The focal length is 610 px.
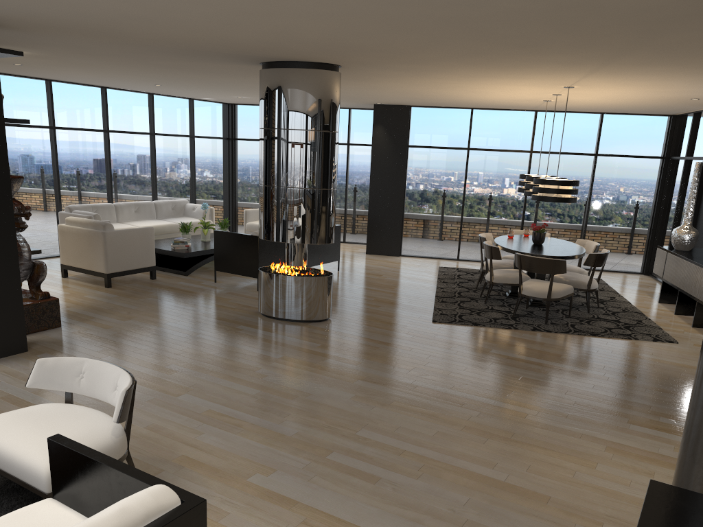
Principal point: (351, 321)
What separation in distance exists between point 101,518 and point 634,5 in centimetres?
364

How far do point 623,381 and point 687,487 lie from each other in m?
3.13

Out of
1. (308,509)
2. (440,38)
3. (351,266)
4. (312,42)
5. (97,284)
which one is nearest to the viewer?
(308,509)

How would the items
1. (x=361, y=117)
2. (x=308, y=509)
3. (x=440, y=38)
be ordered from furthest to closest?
1. (x=361, y=117)
2. (x=440, y=38)
3. (x=308, y=509)

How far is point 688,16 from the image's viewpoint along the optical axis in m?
3.55

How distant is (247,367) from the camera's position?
5.37m

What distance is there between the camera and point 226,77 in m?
7.83

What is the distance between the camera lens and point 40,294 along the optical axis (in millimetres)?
6071

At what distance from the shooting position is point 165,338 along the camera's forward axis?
6.05 meters

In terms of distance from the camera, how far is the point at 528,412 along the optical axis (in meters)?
4.71

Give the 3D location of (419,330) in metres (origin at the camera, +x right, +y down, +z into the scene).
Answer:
(0.76, 0.10, 6.77)

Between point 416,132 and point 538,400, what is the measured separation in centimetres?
735

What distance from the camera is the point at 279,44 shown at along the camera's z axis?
516cm

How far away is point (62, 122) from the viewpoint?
964 centimetres

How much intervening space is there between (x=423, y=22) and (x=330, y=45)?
1294 millimetres

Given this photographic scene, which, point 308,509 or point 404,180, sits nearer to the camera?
point 308,509

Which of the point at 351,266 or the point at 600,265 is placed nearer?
the point at 600,265

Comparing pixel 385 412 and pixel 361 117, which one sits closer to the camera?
pixel 385 412

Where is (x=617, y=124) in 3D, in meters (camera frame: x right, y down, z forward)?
(4.57, -3.39, 10.41)

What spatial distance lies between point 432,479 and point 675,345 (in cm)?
435

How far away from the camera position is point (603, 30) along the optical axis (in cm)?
403

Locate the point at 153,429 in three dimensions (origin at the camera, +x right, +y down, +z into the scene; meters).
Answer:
(-1.35, 0.73, 4.13)

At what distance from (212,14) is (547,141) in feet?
26.2
